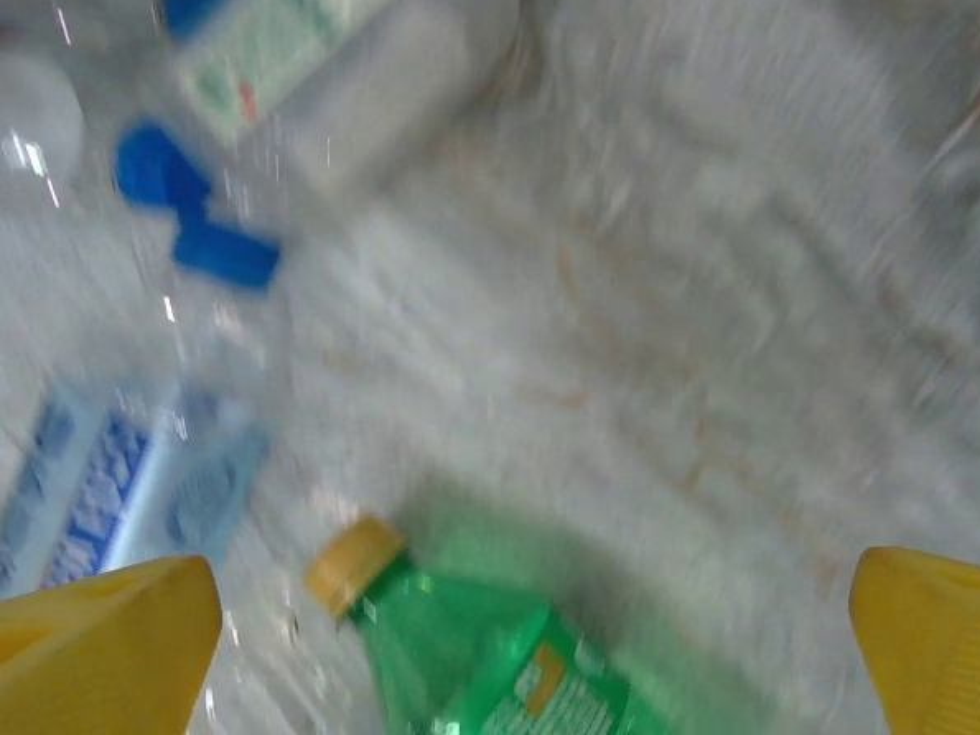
[request] How far up or down in the gripper frame must the TCP shift to be aligned with the green bottle at (478,653) (meters)? Round it. Format: JSON Use signs: + is down.
[reply] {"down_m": 0.08}
[request] The green bottle at (478,653) — left of the gripper or not? Format: JSON
[reply] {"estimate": true}
[request] Question for the scene: gripper goes 0.1 m ahead in its facing direction — is the green bottle at (478,653) still beyond it? Format: JSON
[reply] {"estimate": false}
